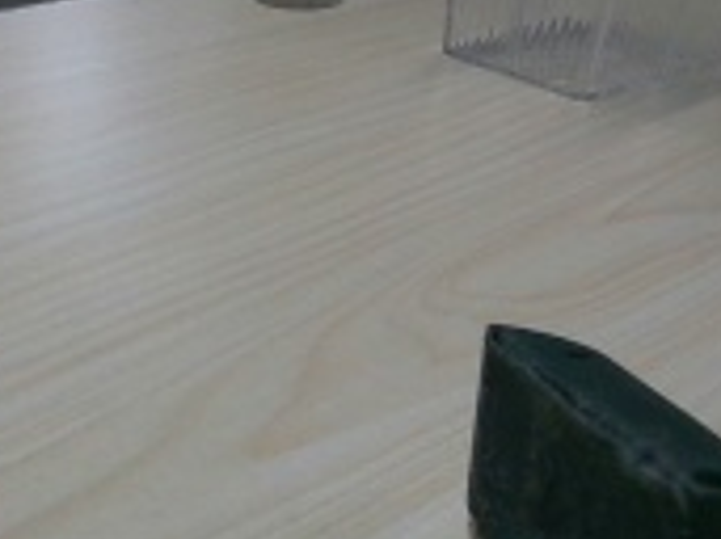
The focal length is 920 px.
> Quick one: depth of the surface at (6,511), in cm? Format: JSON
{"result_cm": 16.2}
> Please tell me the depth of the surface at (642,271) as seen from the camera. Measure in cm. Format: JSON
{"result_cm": 27.4}
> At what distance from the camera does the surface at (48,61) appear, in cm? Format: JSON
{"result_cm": 39.6}
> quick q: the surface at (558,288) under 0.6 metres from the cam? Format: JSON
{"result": true}
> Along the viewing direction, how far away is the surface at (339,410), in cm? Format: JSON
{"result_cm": 20.3}
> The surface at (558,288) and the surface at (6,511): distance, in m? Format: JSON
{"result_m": 0.159}
